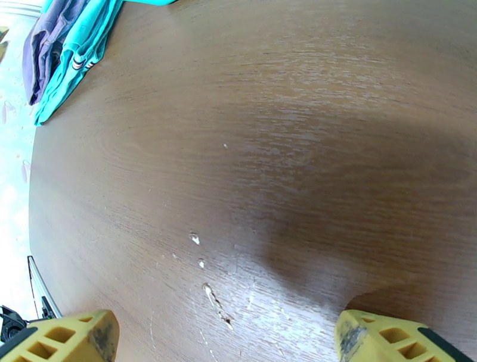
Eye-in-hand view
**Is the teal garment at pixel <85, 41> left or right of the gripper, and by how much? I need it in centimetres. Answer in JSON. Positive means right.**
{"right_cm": -17.0}

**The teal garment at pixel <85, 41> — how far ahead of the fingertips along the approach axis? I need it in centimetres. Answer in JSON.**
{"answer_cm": 19.9}

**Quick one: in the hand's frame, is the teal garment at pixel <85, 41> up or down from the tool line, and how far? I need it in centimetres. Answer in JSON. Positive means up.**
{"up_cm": 15.1}

